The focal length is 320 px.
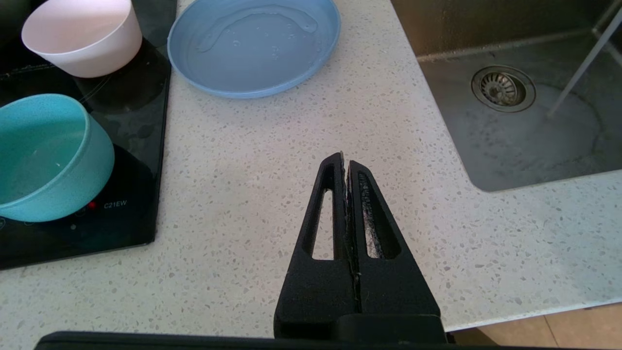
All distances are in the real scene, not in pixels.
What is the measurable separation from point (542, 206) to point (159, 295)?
342 mm

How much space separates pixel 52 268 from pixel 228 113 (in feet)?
0.72

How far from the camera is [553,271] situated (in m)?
0.25

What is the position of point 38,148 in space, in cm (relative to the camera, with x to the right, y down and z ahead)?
(-28.5, -3.3, 32.7)

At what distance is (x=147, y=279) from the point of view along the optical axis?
274 mm

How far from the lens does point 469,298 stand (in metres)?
0.25

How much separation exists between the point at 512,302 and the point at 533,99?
0.50 m

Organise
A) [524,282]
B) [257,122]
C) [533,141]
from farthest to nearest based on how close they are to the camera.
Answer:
[533,141] > [257,122] > [524,282]

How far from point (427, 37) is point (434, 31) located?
15 millimetres

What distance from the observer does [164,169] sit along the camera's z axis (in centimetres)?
32.4

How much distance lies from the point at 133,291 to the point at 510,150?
58.6cm

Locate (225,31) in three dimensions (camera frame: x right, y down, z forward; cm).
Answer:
(-11.1, -19.3, 40.8)

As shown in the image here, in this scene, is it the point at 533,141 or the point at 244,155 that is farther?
the point at 533,141

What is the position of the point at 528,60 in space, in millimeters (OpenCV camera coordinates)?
(435, -240, 626)

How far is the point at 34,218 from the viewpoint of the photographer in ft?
0.90

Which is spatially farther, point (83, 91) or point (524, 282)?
point (83, 91)

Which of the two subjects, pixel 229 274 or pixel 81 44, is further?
pixel 81 44

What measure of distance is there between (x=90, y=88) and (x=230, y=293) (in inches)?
12.00

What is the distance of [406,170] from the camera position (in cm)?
30.0

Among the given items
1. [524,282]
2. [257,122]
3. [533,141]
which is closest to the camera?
[524,282]

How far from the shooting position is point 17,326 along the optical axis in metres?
0.27

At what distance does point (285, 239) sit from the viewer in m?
0.28

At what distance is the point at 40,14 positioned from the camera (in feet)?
1.22
